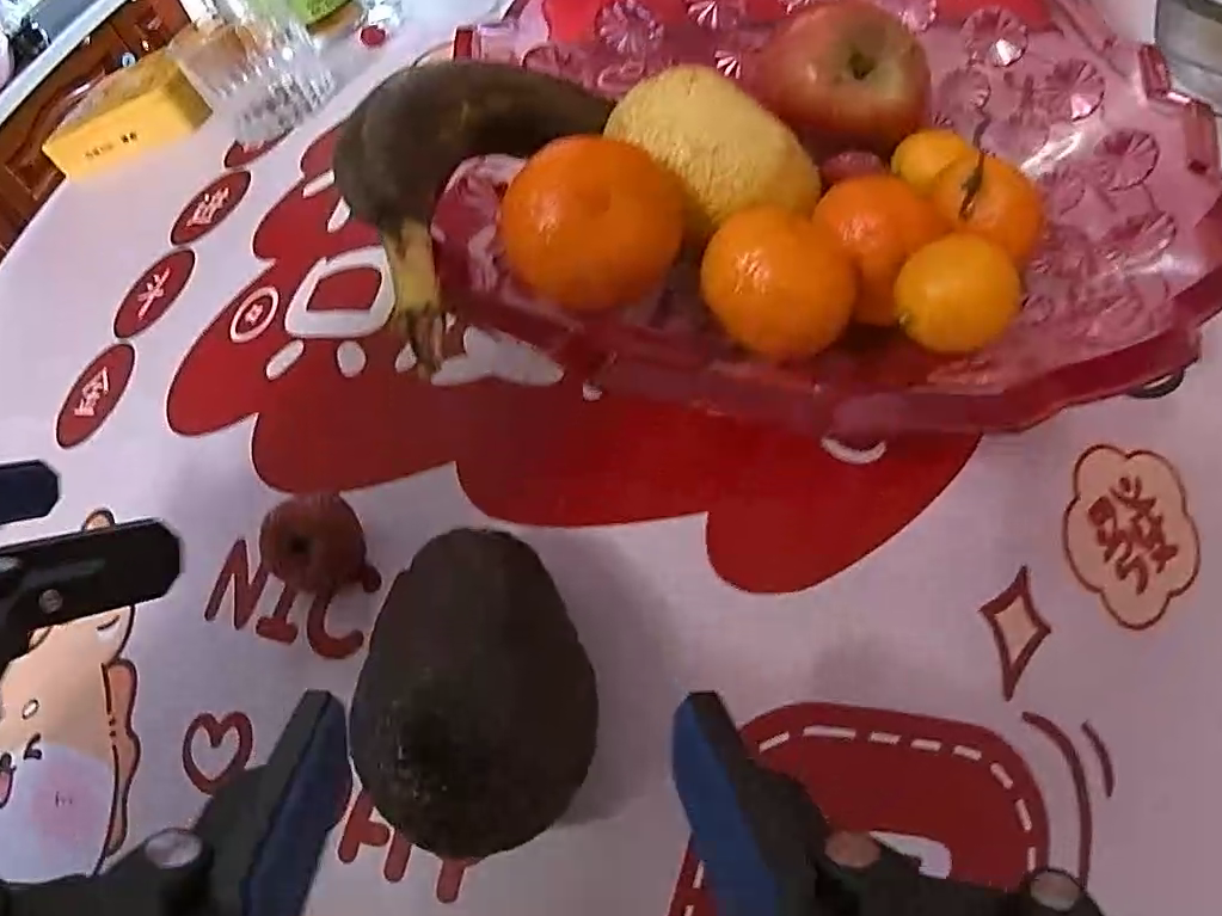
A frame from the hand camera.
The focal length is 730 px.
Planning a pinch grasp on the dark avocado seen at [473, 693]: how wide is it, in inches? About 2.1 in
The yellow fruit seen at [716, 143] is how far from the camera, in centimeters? About 16.9 cm
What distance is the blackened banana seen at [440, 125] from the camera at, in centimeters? About 17.6 cm
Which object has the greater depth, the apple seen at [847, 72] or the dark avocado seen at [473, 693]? The apple
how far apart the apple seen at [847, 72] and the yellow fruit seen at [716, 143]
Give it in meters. About 0.082 m
